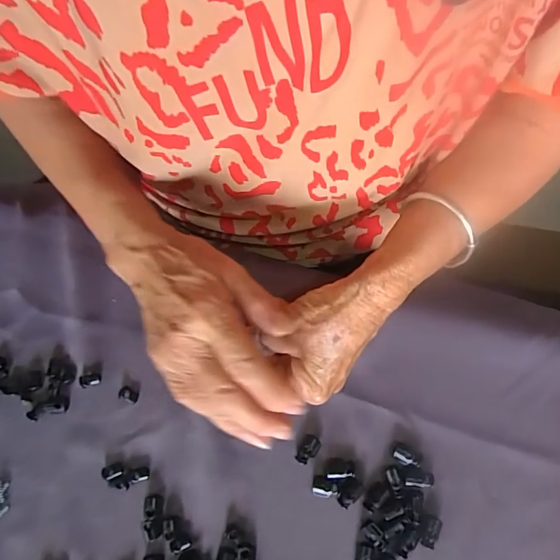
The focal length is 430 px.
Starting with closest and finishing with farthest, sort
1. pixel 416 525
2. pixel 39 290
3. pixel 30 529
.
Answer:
pixel 416 525
pixel 30 529
pixel 39 290

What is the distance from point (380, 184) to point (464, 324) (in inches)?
5.09

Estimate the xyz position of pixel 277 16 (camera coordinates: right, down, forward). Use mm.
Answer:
(0, -112, 196)

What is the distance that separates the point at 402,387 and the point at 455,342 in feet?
0.178

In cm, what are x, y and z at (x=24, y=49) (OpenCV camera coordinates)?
(-13.4, -12.1, 25.3)

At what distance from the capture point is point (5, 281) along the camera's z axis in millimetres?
367

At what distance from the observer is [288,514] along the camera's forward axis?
0.971 ft

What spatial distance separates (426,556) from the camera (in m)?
0.276

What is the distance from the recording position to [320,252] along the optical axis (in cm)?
38.0

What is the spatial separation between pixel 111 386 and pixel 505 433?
300mm

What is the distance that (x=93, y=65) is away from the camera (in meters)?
0.240

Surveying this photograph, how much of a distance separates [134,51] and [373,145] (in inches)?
5.02

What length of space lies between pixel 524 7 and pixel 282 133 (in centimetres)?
12.6

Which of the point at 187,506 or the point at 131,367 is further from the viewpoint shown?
the point at 131,367

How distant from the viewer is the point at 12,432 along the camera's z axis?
1.089 feet

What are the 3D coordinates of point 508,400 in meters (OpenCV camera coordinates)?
(0.172, 0.091, 0.304)

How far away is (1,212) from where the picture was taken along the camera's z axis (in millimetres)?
389

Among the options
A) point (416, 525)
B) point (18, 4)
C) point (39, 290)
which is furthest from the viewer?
point (39, 290)

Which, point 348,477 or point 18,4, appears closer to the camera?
point 18,4

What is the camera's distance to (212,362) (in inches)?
9.88

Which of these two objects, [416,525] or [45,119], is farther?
[45,119]

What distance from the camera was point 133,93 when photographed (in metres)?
0.236

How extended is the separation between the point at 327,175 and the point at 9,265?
272 mm
